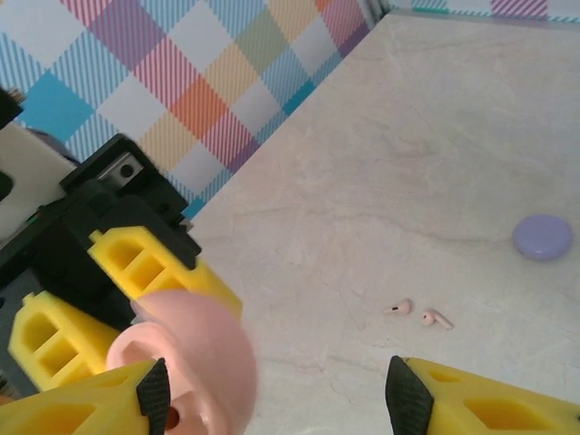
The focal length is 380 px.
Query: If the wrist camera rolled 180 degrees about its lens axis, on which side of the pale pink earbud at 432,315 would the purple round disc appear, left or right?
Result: left
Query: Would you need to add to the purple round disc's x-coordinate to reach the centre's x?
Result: no
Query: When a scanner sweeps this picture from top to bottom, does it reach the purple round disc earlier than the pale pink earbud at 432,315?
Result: yes
